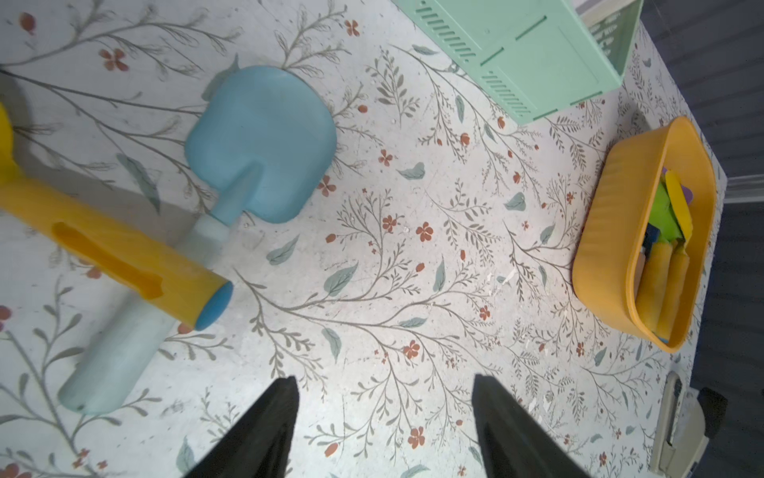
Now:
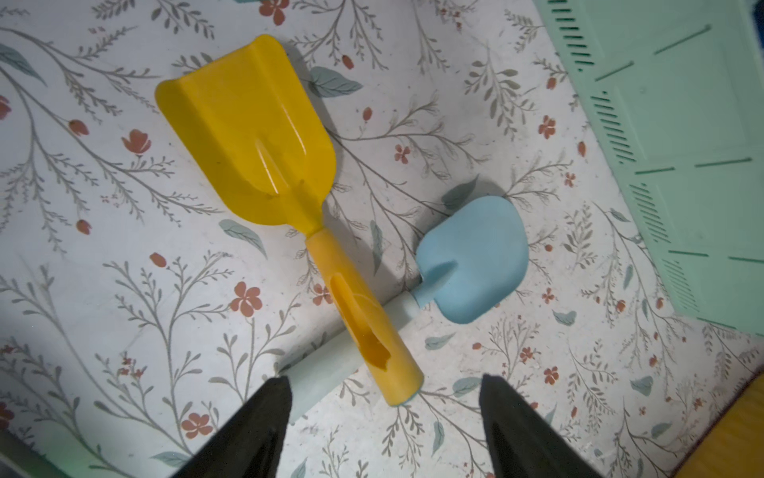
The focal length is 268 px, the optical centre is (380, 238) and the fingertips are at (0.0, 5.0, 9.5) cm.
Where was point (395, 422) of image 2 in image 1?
[275, 351]
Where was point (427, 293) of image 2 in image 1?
[228, 206]
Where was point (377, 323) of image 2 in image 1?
[132, 252]
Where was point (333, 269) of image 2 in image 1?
[50, 218]
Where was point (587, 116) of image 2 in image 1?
out of view
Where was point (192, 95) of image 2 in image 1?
out of view
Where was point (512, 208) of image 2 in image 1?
[295, 79]
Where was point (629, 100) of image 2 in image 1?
out of view
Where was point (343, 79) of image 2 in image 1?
out of view
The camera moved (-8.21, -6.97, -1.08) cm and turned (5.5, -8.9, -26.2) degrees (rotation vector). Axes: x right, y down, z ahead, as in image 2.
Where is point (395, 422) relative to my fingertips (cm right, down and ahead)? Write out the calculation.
In image 1: (275, 351)
Lens distortion: small
Corrected for the turn = (275, 351) rotated by (-5.5, 8.9, 26.2) degrees = (274, 325)
Parallax in x = 274 - 395 = -121 px
Pixels from centre = 274 - 380 = -106 px
Depth = (focal length * move right - pixels from centre * move ahead) / parallax = (268 * (-8.21) - (-106) * (-1.08)) / (-121) = (-2200.28 - 114.48) / (-121) = -2314.76 / (-121) = 19.1 cm
Right of the camera ~ 1.0 cm
Down from the camera ~ 12.2 cm
From the fingertips = (right, down, depth) - fingertips = (1.0, 12.2, 19.1) - (0.0, 5.0, 9.5) = (1.0, 7.2, 9.6) cm
Would the fingertips close on that exact spot? no
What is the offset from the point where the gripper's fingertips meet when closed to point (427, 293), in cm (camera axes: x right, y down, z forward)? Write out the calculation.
In image 1: (228, 206)
Lens distortion: small
Corrected for the turn = (228, 206) rotated by (-5.5, 8.9, 26.2) degrees = (301, 183)
Parallax in x = 301 - 427 = -126 px
Pixels from centre = 301 - 380 = -79 px
Depth = (focal length * move right - pixels from centre * move ahead) / parallax = (268 * (-8.21) - (-79) * (-1.08)) / (-126) = (-2200.28 - 85.32) / (-126) = -2285.6 / (-126) = 18.1 cm
Right of the camera ~ 3.1 cm
Down from the camera ~ 3.5 cm
From the fingertips = (right, down, depth) - fingertips = (3.1, 3.5, 18.1) - (0.0, 5.0, 9.5) = (3.1, -1.5, 8.6) cm
Would the fingertips close on that exact spot? no
